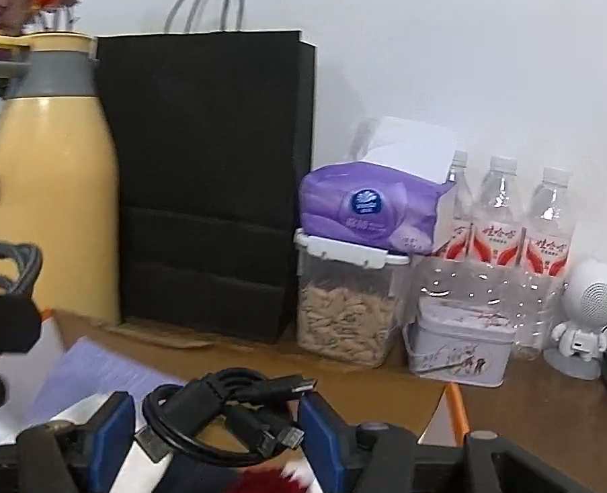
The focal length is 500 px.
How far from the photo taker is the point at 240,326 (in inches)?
21.19

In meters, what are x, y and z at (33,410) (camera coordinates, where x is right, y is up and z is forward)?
(-0.160, -0.099, 0.258)

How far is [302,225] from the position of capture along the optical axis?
0.50 meters

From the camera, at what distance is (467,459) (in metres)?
0.08

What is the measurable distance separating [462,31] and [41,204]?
498 millimetres

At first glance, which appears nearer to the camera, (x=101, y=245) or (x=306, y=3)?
(x=101, y=245)

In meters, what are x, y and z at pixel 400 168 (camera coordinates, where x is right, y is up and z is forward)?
(0.099, 0.079, 0.497)

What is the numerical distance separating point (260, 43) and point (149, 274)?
0.930ft

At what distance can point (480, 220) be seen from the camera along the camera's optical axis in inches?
21.34

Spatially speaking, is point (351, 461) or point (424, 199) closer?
point (351, 461)

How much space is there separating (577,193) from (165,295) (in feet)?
1.69

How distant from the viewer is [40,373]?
0.35 m

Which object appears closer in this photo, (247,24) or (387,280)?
(387,280)

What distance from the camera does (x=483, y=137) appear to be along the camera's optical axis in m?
0.56

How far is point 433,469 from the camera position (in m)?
0.09

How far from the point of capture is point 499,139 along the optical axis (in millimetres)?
558

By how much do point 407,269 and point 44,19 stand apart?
0.47 metres
